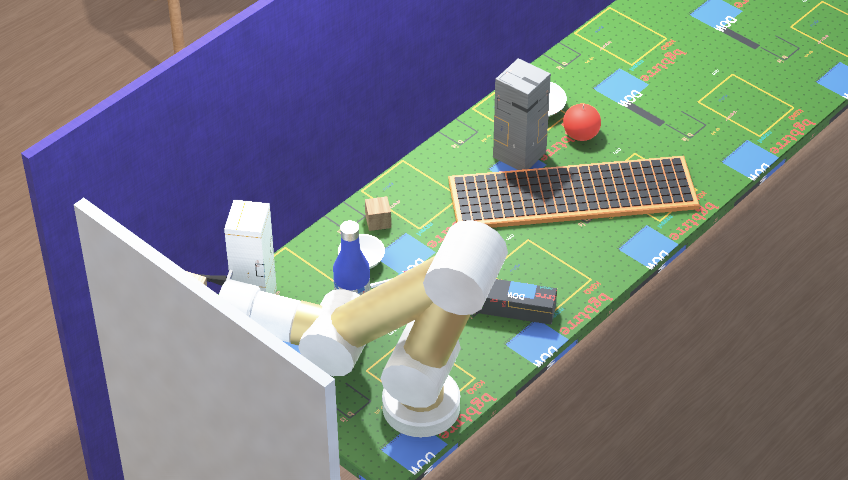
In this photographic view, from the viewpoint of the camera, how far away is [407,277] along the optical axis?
115.27 inches

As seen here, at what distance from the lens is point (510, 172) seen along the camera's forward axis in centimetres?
350.2

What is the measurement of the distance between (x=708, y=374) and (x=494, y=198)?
3.100ft

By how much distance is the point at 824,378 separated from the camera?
4.169 meters

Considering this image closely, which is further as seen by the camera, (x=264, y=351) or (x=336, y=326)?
(x=336, y=326)

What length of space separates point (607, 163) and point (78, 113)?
1.733 m

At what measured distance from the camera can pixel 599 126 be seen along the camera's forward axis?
3559 millimetres

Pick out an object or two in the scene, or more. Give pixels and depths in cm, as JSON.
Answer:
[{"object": "keyboard", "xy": [574, 192], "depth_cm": 347.0}]

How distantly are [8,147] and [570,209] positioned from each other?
5.872 feet

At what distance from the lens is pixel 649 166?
11.524 ft

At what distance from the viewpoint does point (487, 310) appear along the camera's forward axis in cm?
327.4

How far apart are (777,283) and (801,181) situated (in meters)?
0.346

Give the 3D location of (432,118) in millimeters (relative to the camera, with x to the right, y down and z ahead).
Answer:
(18, -263, 4200)

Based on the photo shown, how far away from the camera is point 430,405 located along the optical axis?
3.082 m

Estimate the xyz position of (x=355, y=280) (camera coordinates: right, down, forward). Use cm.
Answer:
(-11.1, 6.6, 315.0)

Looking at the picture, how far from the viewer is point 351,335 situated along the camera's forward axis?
3.053m

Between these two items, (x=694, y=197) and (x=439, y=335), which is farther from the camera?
(x=694, y=197)

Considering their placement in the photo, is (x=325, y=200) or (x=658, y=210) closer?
(x=658, y=210)
